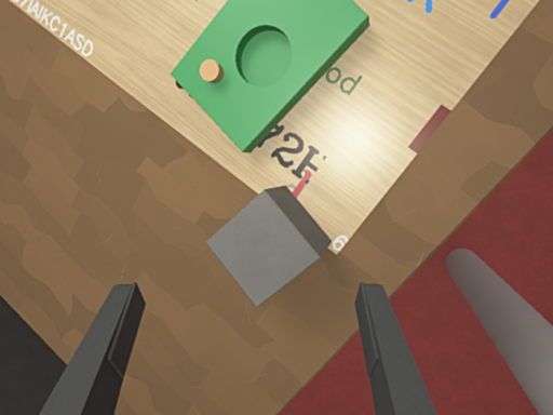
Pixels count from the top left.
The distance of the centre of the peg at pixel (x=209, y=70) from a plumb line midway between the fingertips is 12.8 cm.
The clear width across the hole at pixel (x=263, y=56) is 3.9 cm.
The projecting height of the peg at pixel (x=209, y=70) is 0.8 cm.
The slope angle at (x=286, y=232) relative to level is 0°.
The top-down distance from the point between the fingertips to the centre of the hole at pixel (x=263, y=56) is 12.2 cm.
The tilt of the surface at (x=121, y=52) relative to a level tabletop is 0°.
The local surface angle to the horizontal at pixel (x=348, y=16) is 0°.
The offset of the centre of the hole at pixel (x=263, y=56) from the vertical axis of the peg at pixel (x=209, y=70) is 3.6 cm.
